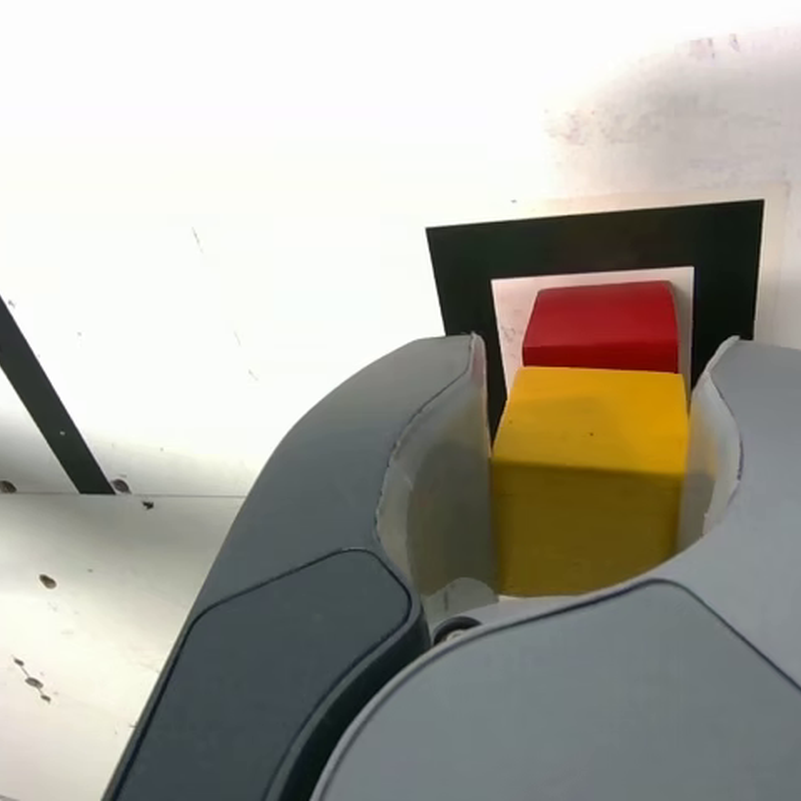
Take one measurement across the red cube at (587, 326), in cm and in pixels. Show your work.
Real size ~ 4.0 cm
Endpoints: (528, 326), (676, 326)
Size in pixels = 676 - 528 = 148 px
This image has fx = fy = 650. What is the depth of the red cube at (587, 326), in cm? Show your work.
Distance from the camera = focal length * real size / size in pixels = 650 * 4.0 / 148 = 17.6 cm
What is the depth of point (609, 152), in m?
0.18
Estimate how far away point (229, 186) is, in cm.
20.4
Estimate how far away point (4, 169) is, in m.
0.21
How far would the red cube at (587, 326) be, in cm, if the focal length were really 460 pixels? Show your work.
Distance from the camera = focal length * real size / size in pixels = 460 * 4.0 / 148 = 12.4 cm
